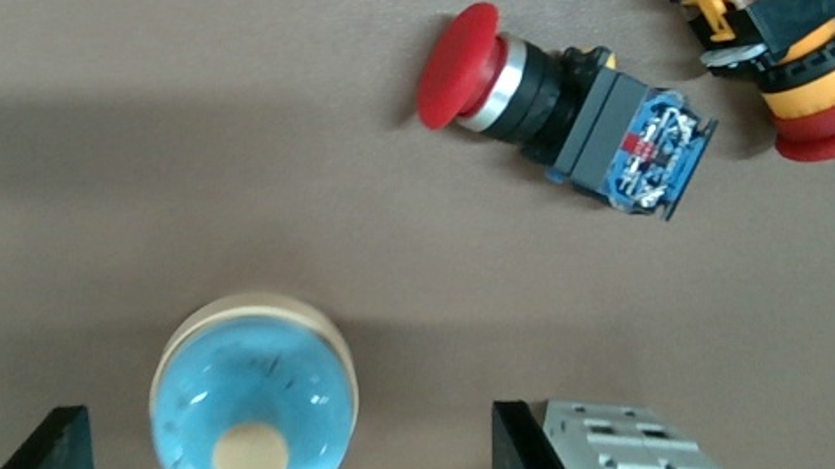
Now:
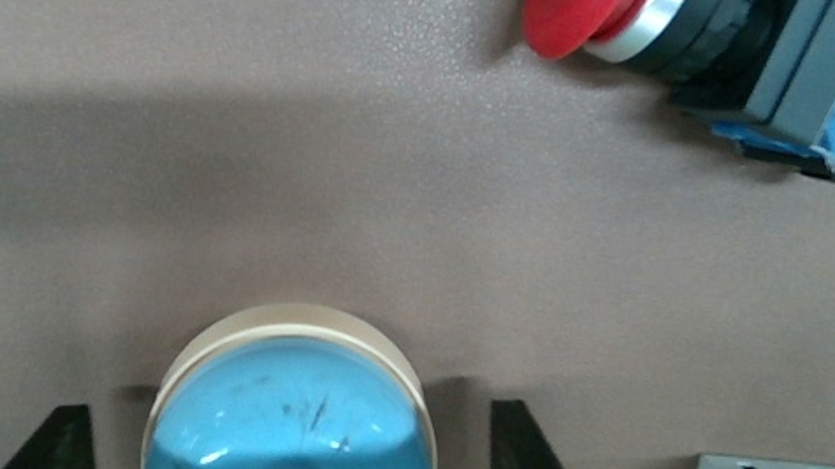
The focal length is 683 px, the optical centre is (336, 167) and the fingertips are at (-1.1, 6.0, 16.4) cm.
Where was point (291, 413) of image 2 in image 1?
[255, 365]
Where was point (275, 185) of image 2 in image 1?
[246, 208]
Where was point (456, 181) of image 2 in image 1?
[374, 207]
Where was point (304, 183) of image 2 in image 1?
[267, 207]
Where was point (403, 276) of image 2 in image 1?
[336, 273]
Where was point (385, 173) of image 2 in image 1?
[324, 201]
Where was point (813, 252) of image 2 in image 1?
[623, 259]
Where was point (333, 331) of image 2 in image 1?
[286, 312]
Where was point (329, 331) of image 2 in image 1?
[283, 312]
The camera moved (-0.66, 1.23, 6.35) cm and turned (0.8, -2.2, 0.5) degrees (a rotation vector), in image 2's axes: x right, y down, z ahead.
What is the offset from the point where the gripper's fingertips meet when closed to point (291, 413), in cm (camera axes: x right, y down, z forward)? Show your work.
In image 1: (255, 365)
Lens distortion: small
With the camera's turn undone = (255, 365) rotated by (-0.8, 2.2, -0.5) degrees = (283, 375)
Disparity in y = 375 - 413 = -38 px
Pixels from centre = 375 - 167 = 208 px
Depth = (focal length * move down - pixels from centre * move ahead) / disparity = (683 * 1.23 - 208 * 6.35) / (-38) = (840.09 - 1320.8) / (-38) = -480.71 / (-38) = 12.7 cm
Right of the camera = (x - centre x) * depth / focal length = (291 - 336) * 12.7 / 683 = -0.8 cm
Down from the camera = (y - centre y) * depth / focal length = (413 - 167) * 12.7 / 683 = 4.6 cm
From the fingertips = (right, down, depth) - fingertips = (-0.8, 4.6, 12.7) - (-1.1, 6.0, 16.4) = (0.3, -1.4, -3.7) cm
Is that point where the fingertips would close? no
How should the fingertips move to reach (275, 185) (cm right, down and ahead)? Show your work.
In image 1: (246, 208)
Lens distortion: small
With the camera's turn undone = (246, 208) rotated by (-0.8, 2.2, -0.5) degrees = (273, 218)
Disparity in y = 218 - 185 = 33 px
Pixels from centre = 218 - 167 = 51 px
Depth = (focal length * move down - pixels from centre * move ahead) / disparity = (683 * 1.23 - 51 * 6.35) / 33 = (840.09 - 323.85) / 33 = 516.24 / 33 = 15.6 cm
Right of the camera = (x - centre x) * depth / focal length = (275 - 336) * 15.6 / 683 = -1.4 cm
Down from the camera = (y - centre y) * depth / focal length = (185 - 167) * 15.6 / 683 = 0.4 cm
From the fingertips = (right, down, depth) - fingertips = (-1.4, 0.4, 15.6) - (-1.1, 6.0, 16.4) = (-0.3, -5.6, -0.8) cm
Is that point where the fingertips would close? no
